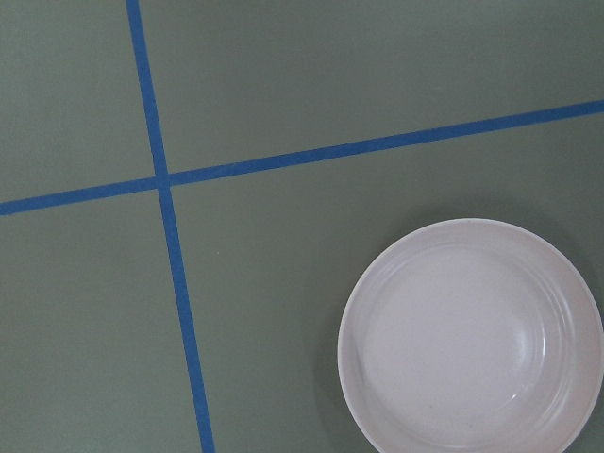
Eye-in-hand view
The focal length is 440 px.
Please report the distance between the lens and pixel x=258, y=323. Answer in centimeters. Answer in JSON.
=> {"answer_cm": 34.9}
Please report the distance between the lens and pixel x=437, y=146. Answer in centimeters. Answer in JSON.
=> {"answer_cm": 35.3}
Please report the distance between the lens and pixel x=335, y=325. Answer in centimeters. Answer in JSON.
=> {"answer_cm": 34.9}
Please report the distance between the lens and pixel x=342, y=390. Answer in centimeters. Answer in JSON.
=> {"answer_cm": 34.8}
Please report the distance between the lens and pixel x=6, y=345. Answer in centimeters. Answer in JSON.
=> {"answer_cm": 34.7}
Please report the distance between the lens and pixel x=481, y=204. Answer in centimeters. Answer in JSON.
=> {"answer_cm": 35.3}
